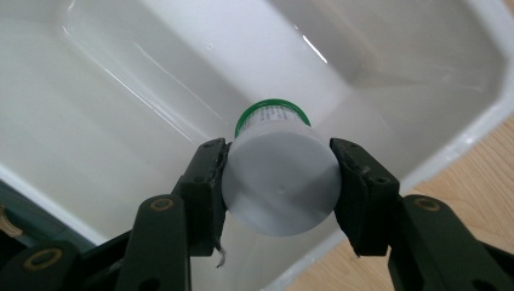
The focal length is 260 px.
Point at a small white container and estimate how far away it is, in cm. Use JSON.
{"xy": [278, 184], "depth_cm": 8.5}
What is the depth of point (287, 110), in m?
0.123
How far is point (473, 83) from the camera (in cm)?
10.3
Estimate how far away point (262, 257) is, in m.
0.149
